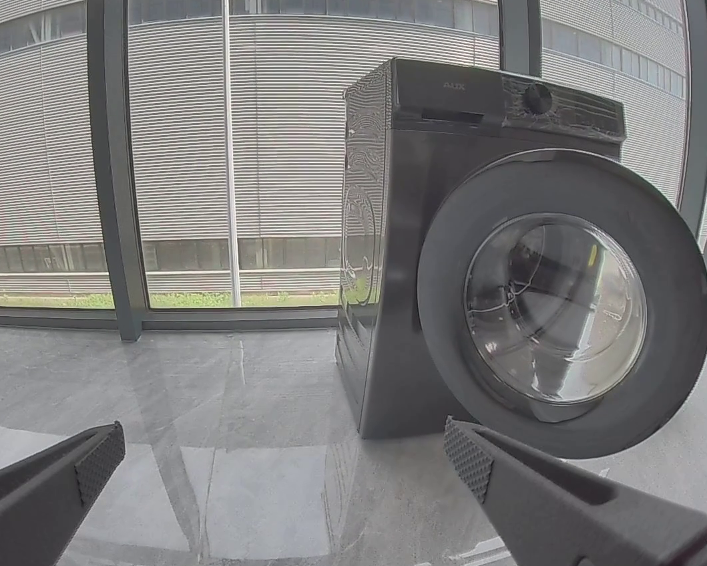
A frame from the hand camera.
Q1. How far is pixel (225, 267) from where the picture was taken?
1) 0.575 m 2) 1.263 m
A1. 2)

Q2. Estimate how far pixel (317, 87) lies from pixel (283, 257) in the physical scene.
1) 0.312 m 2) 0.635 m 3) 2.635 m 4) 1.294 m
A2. 2)

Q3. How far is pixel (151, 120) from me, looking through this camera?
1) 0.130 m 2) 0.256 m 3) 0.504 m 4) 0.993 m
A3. 4)

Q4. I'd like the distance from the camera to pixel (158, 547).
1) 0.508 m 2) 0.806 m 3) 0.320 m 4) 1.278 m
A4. 1)

